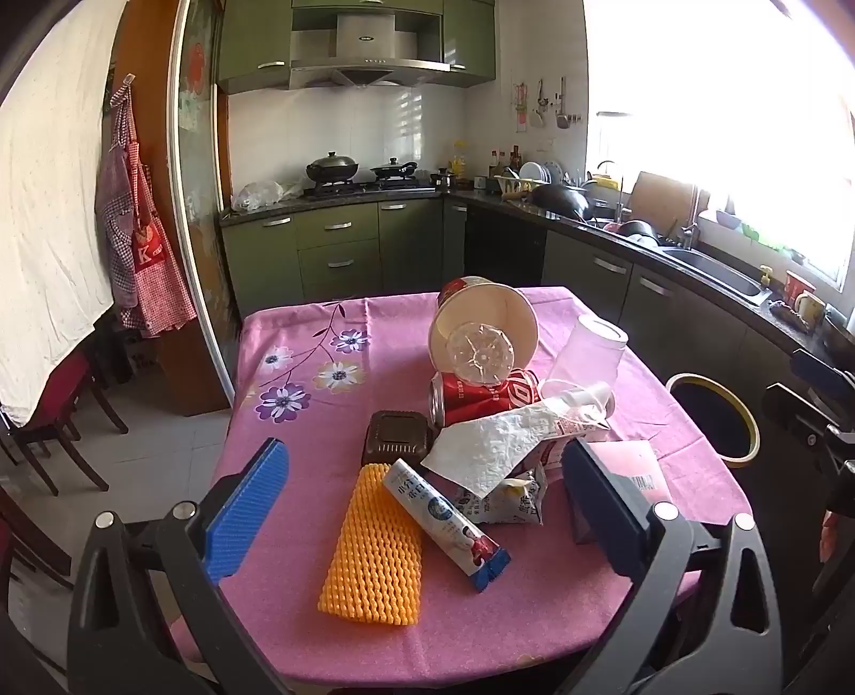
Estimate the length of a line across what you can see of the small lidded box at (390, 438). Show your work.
True size ≈ 6.7 cm
Edge pixels: (365, 438), (434, 439)
Size in pixels = √((434 − 365)² + (439 − 438)²) = 69 px
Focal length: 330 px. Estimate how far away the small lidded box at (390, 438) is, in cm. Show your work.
Distance from the camera = focal length × true size / size in pixels = 330 × 6.7 / 69 = 32.0 cm
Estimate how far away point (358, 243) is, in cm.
177.1
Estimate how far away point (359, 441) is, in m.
0.339
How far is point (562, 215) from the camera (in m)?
1.154
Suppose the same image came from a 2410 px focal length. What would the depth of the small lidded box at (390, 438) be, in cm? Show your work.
Distance from the camera = focal length × true size / size in pixels = 2410 × 6.7 / 69 = 234.0 cm
